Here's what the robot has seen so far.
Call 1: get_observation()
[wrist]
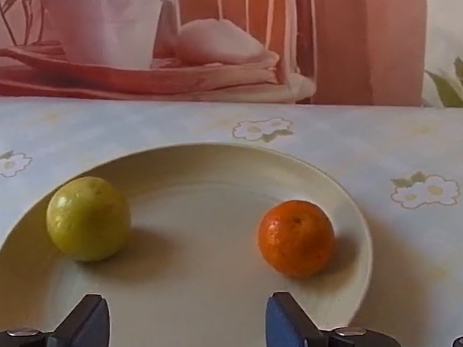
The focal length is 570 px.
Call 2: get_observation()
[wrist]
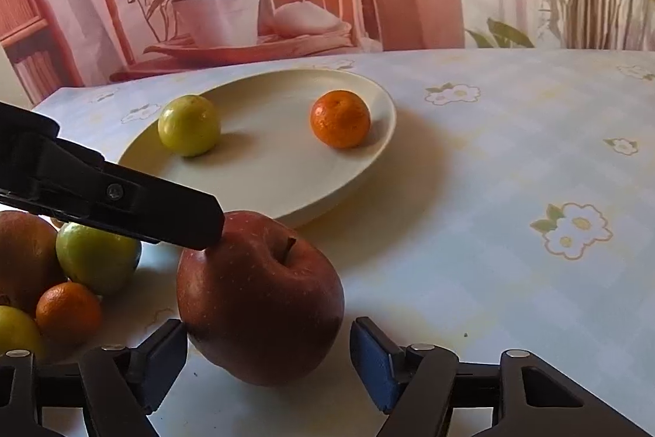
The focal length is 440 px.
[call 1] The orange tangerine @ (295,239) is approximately 3.8 centimetres in width.
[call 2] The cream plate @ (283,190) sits 26.4 centimetres from the camera.
